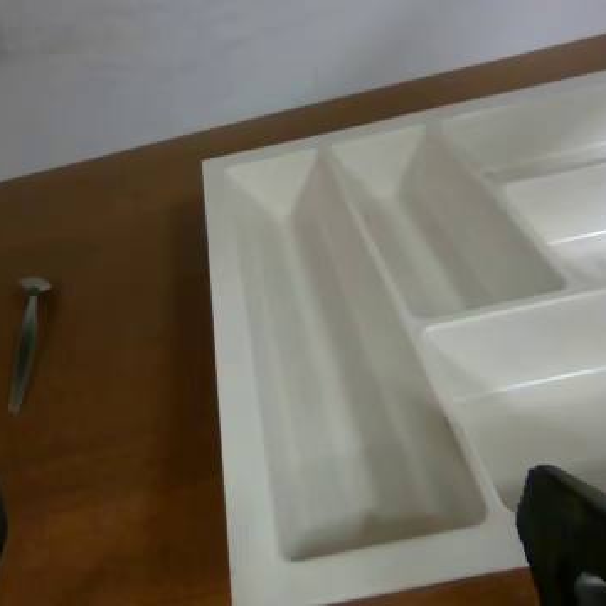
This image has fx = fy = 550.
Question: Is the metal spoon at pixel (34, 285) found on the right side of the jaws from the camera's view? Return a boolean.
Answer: False

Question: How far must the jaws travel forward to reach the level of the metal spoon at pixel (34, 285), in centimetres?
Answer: 31.8

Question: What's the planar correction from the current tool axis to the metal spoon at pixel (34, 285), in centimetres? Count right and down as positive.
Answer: (-18.2, 10.2)

